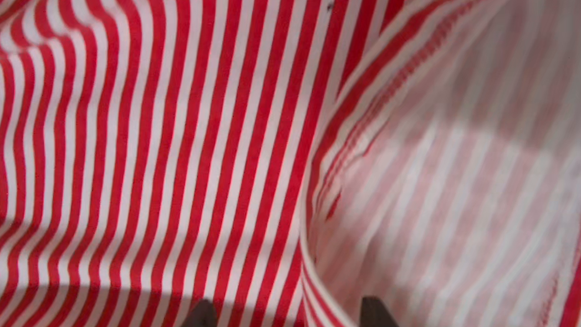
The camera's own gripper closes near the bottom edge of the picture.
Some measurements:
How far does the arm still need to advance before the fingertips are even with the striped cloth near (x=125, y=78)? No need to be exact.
3 inches more.

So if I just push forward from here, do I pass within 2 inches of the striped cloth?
No.

